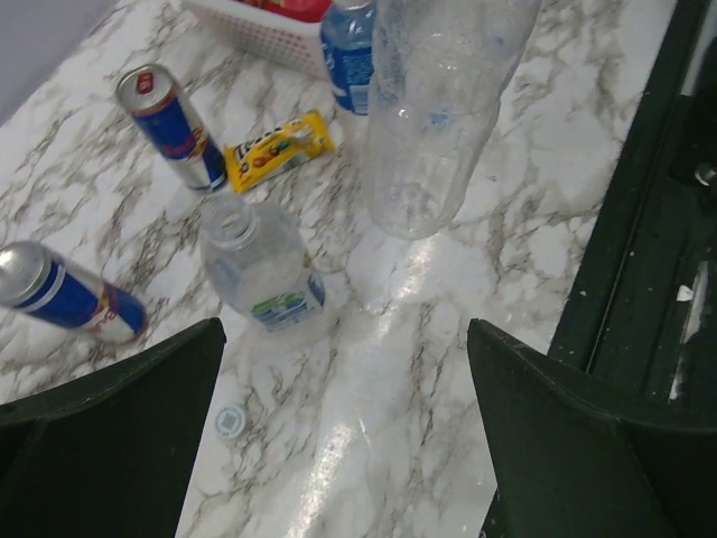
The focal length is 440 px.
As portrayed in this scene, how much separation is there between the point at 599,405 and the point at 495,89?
0.147 metres

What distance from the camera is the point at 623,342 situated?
0.384 m

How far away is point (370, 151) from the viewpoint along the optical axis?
22.9cm

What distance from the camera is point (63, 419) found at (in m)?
0.072

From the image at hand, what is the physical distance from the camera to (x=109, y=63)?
0.585 metres

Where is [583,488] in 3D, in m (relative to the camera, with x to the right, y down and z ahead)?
(0.037, 0.036, 0.073)

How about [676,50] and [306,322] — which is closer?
[306,322]

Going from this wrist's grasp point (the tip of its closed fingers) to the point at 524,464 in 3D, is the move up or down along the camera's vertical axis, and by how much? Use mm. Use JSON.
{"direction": "down", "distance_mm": 24}

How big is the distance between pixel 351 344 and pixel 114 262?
272 millimetres

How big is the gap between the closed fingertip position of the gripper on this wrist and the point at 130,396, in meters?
0.071

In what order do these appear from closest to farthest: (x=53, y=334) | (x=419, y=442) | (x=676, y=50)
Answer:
(x=419, y=442) < (x=53, y=334) < (x=676, y=50)

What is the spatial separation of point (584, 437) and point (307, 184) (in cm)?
43.4

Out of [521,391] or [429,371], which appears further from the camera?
[429,371]

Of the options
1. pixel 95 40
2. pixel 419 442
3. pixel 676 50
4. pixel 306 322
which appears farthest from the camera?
pixel 95 40

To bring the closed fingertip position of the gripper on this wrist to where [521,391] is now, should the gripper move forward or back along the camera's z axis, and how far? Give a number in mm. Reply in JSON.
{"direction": "back", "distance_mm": 49}

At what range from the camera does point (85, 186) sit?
509mm

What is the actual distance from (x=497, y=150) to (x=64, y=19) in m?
0.601

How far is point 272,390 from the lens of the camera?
398 mm

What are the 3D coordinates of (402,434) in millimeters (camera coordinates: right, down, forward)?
(35, 136, 373)

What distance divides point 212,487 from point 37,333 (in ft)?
0.814

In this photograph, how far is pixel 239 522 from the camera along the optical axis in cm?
36.0

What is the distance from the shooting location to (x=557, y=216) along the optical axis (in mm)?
433

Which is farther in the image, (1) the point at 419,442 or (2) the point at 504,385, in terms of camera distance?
(1) the point at 419,442

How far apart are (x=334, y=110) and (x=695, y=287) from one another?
16.08 inches

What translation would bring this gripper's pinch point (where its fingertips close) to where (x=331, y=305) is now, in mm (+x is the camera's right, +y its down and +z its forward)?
(-23, 11, 274)

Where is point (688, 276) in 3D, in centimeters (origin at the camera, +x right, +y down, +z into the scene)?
(29.9, 0.2, 39.7)

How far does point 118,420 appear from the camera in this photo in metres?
0.088
